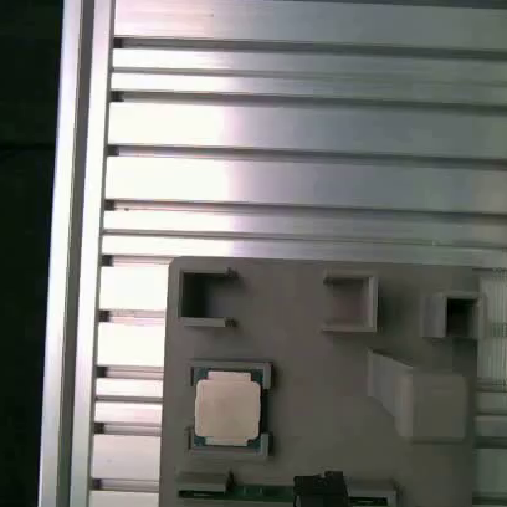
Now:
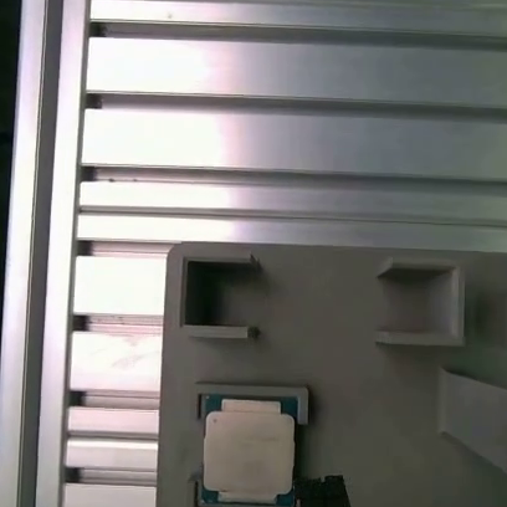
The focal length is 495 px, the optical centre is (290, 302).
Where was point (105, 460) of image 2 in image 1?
[123, 416]
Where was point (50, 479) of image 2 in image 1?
[82, 431]
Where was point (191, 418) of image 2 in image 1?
[186, 385]
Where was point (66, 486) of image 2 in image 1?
[94, 436]
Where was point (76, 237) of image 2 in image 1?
[101, 253]
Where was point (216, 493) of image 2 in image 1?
[204, 439]
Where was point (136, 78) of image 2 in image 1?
[145, 133]
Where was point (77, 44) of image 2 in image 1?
[101, 108]
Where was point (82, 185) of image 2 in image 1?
[105, 214]
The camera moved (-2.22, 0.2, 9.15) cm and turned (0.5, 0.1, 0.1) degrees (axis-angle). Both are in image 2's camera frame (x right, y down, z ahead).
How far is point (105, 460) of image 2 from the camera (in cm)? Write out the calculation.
Match in image 1: (123, 416)
Lens distortion: small
With the camera's turn undone = (123, 416) rotated by (-0.5, -0.1, -0.1) degrees = (122, 421)
Shift in y = 421 - 460 = -39 px
Pixels from centre = 421 - 302 = 119 px
Depth = (focal length * move down - pixels from centre * move ahead) / shift = (495 * 0.2 - 119 * 9.15) / (-39) = (99 - 1088.85) / (-39) = -989.85 / (-39) = 25.4 cm
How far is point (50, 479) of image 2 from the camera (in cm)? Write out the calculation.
Match in image 1: (82, 431)
Lens distortion: small
With the camera's turn undone = (82, 431) rotated by (-0.5, -0.1, -0.1) degrees = (81, 436)
Shift in y = 436 - 479 = -43 px
Pixels from centre = 436 - 302 = 134 px
Depth = (focal length * move down - pixels from centre * move ahead) / shift = (495 * 0.2 - 134 * 9.15) / (-43) = (99 - 1226.1) / (-43) = -1127.1 / (-43) = 26.2 cm
